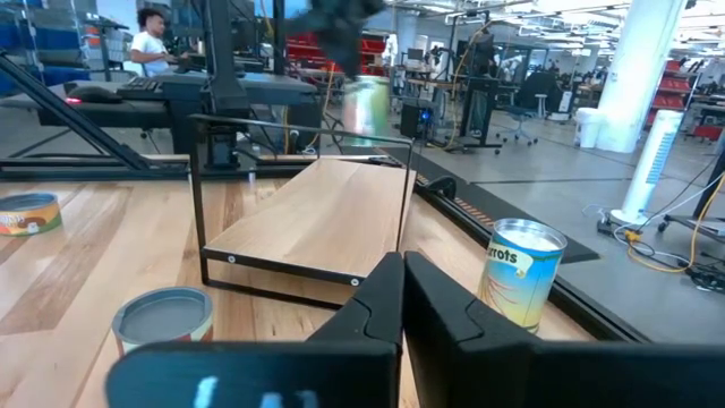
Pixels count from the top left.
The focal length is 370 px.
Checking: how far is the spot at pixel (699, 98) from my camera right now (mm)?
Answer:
~4104 mm
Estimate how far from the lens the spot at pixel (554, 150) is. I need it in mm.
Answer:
~4677 mm
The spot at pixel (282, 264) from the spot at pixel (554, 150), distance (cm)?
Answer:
~503.5 cm
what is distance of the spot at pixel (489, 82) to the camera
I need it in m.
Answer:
~4.394 m
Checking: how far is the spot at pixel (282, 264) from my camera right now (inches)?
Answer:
~14.4 in
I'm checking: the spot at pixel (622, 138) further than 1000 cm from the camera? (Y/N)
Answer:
N
